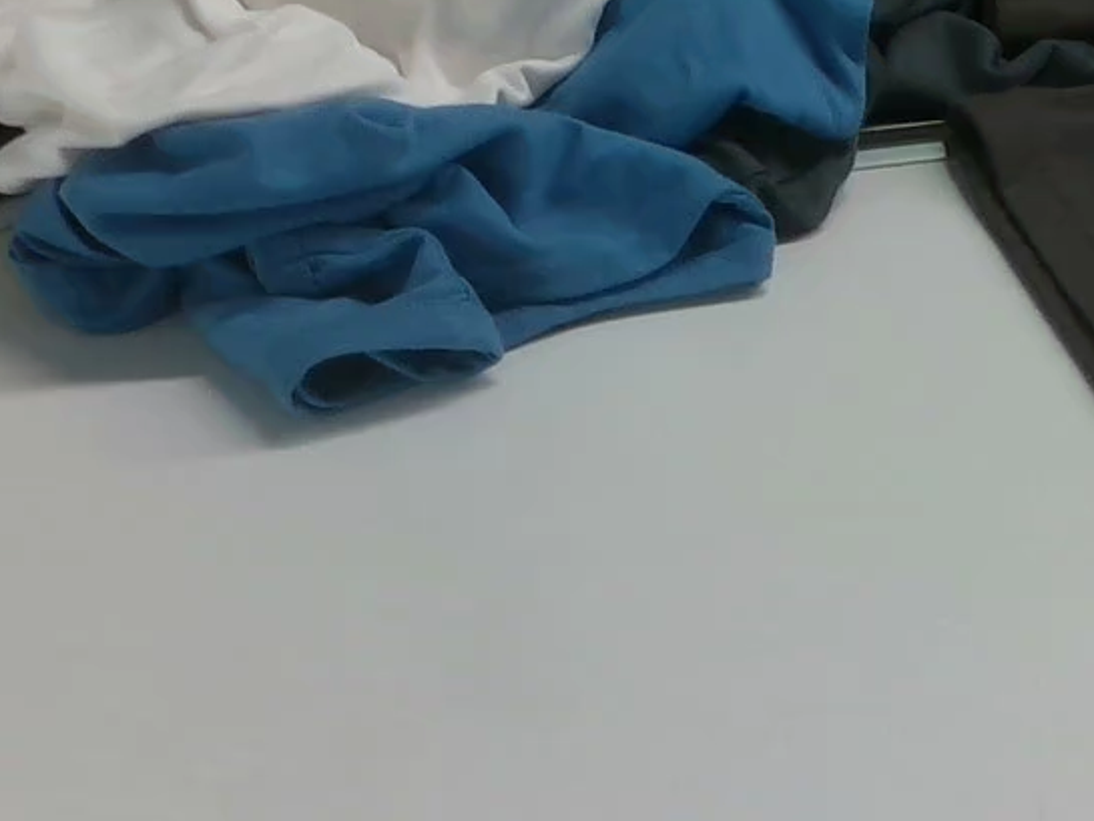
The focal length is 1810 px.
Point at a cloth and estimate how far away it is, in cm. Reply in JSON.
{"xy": [376, 235], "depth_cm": 46.0}
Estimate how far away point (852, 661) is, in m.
0.357
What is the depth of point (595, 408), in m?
0.441
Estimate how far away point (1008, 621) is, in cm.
36.4
